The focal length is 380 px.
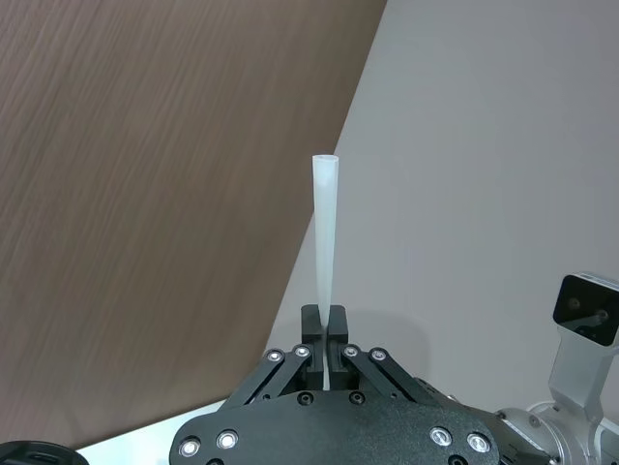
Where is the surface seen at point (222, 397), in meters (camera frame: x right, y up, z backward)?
(-0.161, -0.306, -0.711)

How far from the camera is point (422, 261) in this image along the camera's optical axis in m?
0.74

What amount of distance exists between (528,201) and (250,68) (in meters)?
0.53

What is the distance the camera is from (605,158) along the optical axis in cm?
63.4

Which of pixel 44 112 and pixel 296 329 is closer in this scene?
pixel 44 112

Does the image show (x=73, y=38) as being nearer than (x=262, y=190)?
Yes

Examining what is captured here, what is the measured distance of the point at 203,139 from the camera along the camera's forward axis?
47.1 centimetres

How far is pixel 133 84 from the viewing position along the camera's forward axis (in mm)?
365

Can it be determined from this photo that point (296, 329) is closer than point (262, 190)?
No

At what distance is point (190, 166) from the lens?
1.520 feet

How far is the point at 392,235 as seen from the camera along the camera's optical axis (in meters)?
0.77

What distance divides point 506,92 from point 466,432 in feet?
2.45

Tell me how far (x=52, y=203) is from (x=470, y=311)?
65.6 cm

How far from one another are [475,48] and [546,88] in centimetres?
15.8

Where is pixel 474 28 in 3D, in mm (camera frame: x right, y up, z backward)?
(331, 412, -754)

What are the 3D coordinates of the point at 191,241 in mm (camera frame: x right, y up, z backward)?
(-156, -9, -506)

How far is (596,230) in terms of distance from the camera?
0.63 metres

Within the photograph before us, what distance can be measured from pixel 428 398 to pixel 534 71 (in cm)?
76.0

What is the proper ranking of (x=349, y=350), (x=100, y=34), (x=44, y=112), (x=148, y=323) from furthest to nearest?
(x=148, y=323) > (x=100, y=34) > (x=44, y=112) > (x=349, y=350)

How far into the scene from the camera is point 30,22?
27.7 cm

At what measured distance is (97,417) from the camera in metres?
0.44

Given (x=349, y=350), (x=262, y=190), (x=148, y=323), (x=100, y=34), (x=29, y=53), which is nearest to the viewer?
(x=349, y=350)

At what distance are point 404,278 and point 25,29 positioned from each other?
25.99 inches
